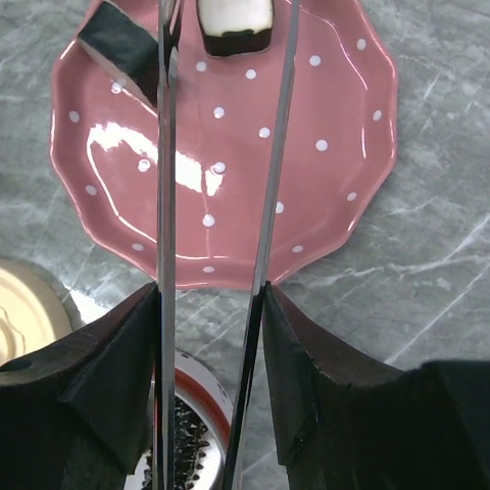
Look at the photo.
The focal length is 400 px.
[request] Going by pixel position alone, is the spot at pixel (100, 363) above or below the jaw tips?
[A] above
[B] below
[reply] B
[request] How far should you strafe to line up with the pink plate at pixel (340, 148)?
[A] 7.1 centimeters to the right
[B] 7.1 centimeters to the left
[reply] A
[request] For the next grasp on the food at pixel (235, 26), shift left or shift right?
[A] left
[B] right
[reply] B
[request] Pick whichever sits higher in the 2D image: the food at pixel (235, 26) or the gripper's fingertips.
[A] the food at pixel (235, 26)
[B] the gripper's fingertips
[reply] A
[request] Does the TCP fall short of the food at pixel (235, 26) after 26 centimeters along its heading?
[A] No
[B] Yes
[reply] A
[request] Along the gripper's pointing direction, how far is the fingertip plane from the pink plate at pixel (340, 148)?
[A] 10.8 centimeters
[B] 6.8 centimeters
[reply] A
